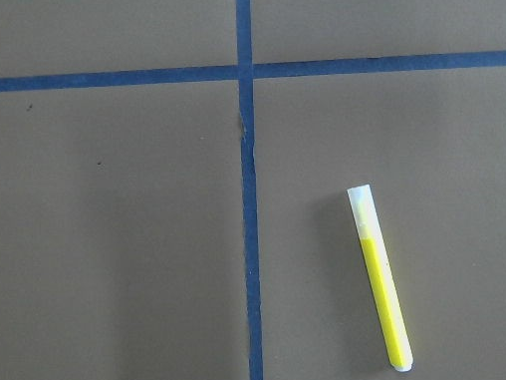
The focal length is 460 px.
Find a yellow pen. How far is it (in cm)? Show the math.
Location: (379, 279)
Edge pixels: (357, 186), (404, 371)
Span in pixels = √((404 − 357)² + (371 − 186)²) = 191 px
Actual span ≈ 13.5 cm
Depth = focal length × actual span ÷ span in pixels = 460 × 13.5 ÷ 191 = 32.5 cm
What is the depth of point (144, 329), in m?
0.341
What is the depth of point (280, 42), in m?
0.321
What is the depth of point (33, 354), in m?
0.348
